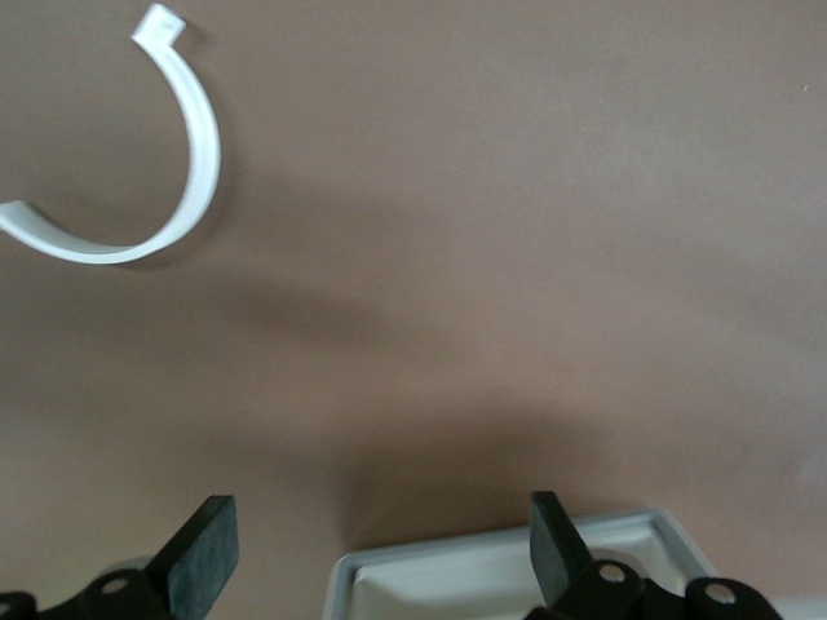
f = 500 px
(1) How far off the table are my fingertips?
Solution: About 0.212 m.
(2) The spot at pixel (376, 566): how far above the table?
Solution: About 0.018 m.
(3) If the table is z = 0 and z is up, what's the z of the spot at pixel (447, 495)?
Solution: About 0.000 m.
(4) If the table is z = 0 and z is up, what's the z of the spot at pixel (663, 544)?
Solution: About 0.030 m.
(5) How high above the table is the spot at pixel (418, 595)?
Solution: About 0.025 m.
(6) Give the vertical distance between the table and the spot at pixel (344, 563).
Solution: About 0.016 m.
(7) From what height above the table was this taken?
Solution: About 0.350 m.
